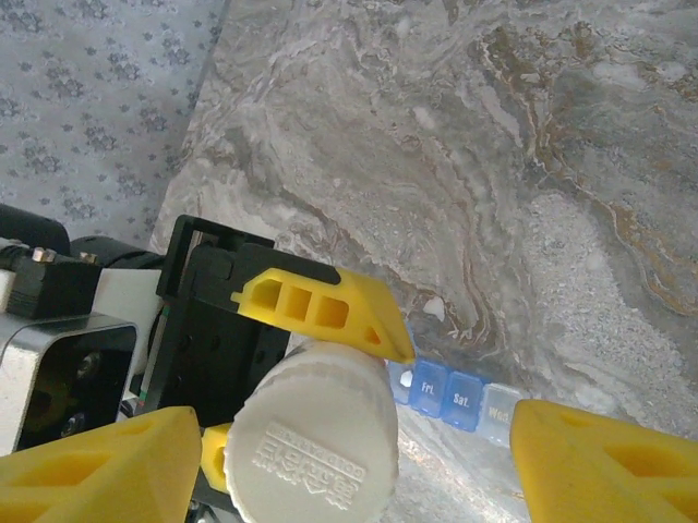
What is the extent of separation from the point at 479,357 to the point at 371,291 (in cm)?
21.6

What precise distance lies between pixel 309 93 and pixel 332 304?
42.5cm

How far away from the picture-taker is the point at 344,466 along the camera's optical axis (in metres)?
0.095

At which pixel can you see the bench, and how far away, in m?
(491, 163), 0.354 m

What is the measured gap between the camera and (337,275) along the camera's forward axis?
0.483 ft

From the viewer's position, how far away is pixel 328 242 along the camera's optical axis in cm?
45.6

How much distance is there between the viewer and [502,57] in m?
0.362

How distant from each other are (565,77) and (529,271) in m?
0.153

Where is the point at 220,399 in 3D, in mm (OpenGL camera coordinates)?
(-55, -59, -181)

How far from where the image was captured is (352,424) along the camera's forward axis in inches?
3.81

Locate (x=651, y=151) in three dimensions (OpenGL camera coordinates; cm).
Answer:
(20.3, 7.4, -28.4)

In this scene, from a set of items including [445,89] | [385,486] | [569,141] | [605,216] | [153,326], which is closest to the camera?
[385,486]

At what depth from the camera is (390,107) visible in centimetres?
42.9

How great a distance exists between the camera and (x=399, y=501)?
0.359m

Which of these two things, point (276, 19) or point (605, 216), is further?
point (276, 19)

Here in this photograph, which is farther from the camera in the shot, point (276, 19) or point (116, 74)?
point (116, 74)

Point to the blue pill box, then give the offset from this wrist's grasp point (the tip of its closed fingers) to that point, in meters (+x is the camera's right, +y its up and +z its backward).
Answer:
(458, 394), offset (0.080, -0.064, -0.225)

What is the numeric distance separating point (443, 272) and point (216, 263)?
9.72 inches

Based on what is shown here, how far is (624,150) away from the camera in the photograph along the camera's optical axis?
294mm
